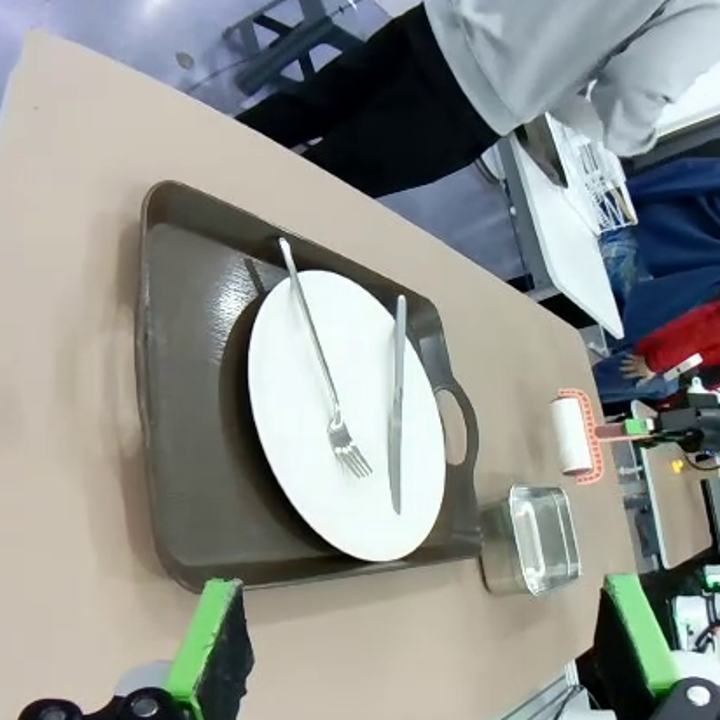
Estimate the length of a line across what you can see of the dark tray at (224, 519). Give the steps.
Real size ≈ 28.0 cm
Opposite edges: (287, 232), (326, 577)
Size in the image = √((326 - 287)² + (577 - 232)²) = 347 px
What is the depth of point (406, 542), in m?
0.549
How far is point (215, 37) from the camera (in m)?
1.879
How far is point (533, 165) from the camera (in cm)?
146.6
